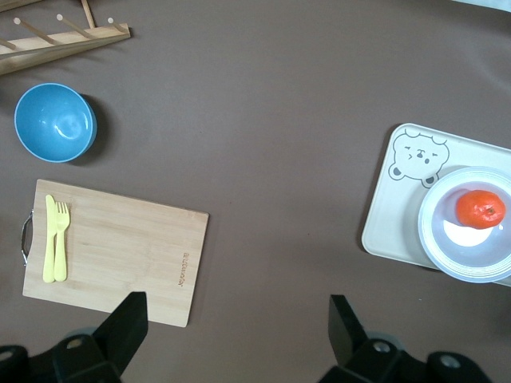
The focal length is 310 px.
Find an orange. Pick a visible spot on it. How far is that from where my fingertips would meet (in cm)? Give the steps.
Where the fingertips would meet: at (238, 311), depth ≈ 16.4 cm
Orange: at (480, 207), depth ≈ 56.1 cm
Forward = object depth − fingertip depth = 56.1 − 16.4 = 39.7 cm
Right of the fingertips ≈ 41.7 cm
Down from the fingertips ≈ -3.9 cm
Straight-line distance = √(forward² + right² + down²) = √(39.7² + 41.7² + (-3.9)²) = 57.7 cm
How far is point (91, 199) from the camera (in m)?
0.589
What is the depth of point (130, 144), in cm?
59.0
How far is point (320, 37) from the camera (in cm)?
57.5
